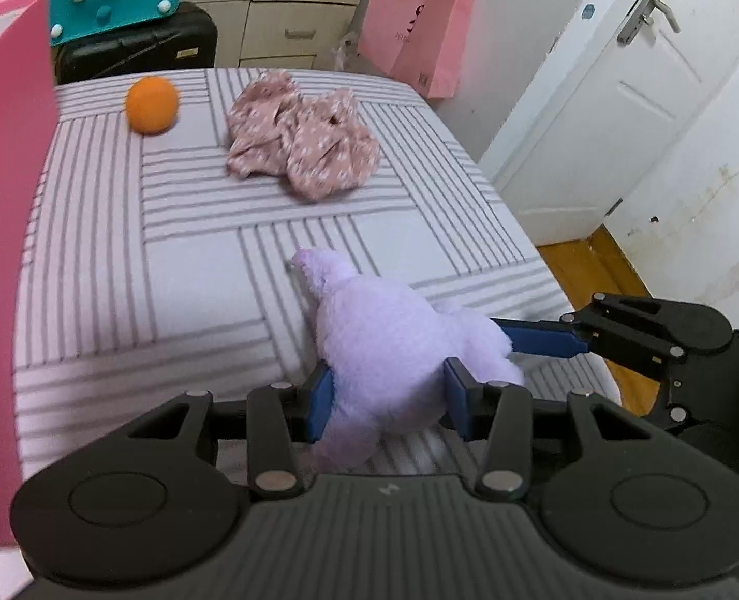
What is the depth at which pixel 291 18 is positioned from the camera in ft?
2.834

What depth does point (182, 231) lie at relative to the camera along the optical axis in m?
0.195

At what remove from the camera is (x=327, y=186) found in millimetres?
220

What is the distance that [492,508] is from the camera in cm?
5.4

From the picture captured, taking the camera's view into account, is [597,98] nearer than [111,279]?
No

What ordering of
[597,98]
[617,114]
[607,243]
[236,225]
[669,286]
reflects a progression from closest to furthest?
[236,225] → [597,98] → [617,114] → [669,286] → [607,243]

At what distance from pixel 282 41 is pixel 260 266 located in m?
1.042

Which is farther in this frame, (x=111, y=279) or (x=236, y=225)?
(x=236, y=225)

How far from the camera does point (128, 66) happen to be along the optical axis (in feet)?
1.781

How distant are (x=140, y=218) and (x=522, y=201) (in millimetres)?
1048

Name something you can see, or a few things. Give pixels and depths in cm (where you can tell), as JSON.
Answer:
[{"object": "orange ball", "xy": [152, 105], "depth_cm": 20.4}, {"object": "purple plush toy", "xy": [383, 343], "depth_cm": 14.4}, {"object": "crumpled pink floral cloth", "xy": [305, 141], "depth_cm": 21.5}, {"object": "white door", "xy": [616, 115], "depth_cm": 78.7}, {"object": "striped bed", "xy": [124, 270], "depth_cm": 17.2}, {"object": "tall pink box", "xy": [0, 219]}]

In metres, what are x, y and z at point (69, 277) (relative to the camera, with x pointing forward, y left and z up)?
(0.157, 0.157, 0.009)

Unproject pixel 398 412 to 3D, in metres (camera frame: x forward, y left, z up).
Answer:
(0.140, -0.011, -0.042)

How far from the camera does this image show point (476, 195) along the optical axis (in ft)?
0.995

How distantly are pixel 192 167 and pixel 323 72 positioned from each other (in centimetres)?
19.7

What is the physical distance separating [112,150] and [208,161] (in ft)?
0.243

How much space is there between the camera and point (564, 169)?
3.131 ft

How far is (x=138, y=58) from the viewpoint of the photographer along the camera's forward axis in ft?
1.781
